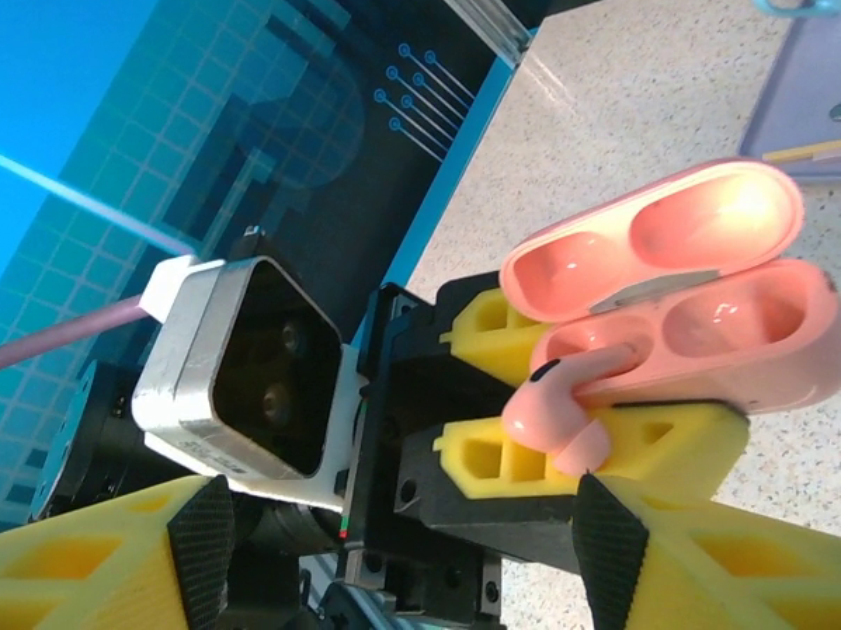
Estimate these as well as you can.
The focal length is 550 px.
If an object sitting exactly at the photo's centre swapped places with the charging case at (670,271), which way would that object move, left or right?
right

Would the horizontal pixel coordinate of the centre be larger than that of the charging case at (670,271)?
no

